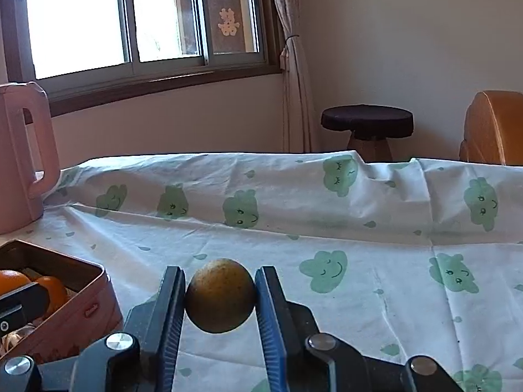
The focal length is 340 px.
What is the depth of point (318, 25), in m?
2.26
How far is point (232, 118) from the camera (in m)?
1.97
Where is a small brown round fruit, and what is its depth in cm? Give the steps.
Pixel: (219, 298)
Edge pixels: (195, 272), (244, 321)
Size in the image = √((244 - 195)² + (321 - 272)²) = 69 px
Actual size ≈ 2.4 cm
Distance from the camera = focal length × actual size / size in the image = 340 × 2.4 / 69 = 11.8 cm
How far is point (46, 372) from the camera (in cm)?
6.7
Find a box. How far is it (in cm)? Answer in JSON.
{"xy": [90, 315], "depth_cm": 22.8}
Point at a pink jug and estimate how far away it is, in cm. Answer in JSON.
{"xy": [1, 190], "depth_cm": 42.5}
